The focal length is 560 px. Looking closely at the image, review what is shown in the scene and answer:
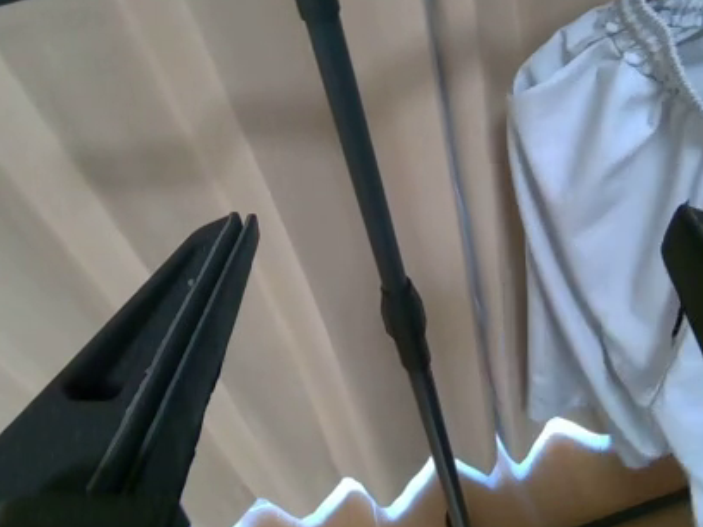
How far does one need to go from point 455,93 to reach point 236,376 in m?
0.474

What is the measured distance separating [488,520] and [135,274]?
787mm

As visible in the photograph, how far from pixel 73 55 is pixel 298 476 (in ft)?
2.466

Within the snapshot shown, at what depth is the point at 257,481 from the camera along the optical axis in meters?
0.966

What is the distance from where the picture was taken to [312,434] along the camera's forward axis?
2.927 ft

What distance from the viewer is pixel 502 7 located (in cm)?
46.2

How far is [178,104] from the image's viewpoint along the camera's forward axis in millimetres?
505

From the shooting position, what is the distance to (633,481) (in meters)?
0.994

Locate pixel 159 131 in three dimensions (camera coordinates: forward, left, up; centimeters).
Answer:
(52.1, 17.1, 12.0)

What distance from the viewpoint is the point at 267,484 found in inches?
38.54

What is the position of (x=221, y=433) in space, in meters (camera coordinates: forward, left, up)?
(0.857, 0.190, -0.252)

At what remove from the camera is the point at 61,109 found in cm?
50.4

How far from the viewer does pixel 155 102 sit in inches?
19.78

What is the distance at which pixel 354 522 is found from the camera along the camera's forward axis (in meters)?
1.080

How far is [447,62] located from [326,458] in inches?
27.51

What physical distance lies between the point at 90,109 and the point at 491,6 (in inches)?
14.13

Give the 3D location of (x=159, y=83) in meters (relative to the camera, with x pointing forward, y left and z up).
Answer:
(0.492, 0.162, 0.154)

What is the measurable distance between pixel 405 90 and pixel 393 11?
6.9cm
